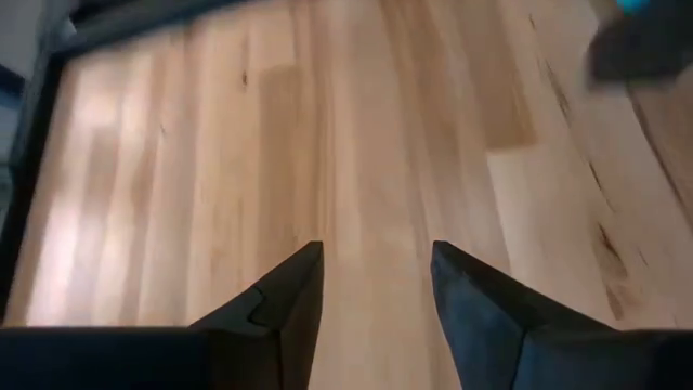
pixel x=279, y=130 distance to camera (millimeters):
267
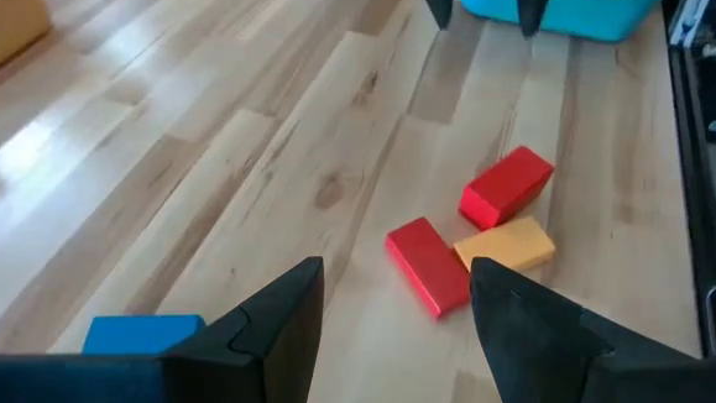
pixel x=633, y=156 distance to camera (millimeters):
314
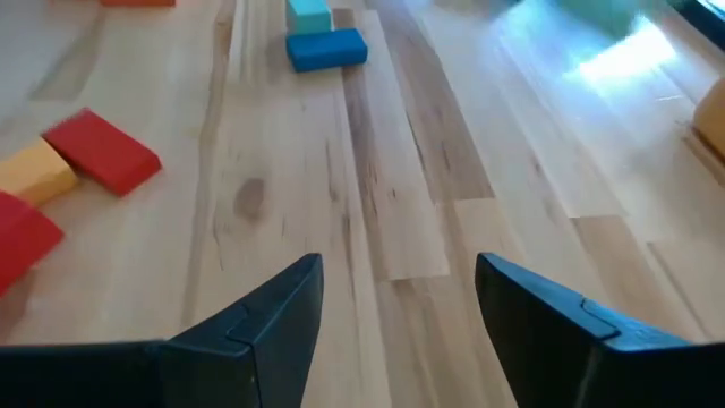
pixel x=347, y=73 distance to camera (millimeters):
296
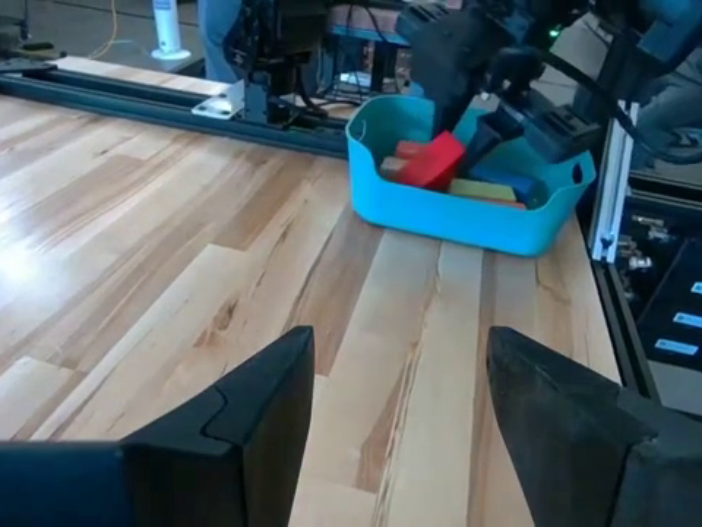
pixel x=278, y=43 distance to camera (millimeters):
481
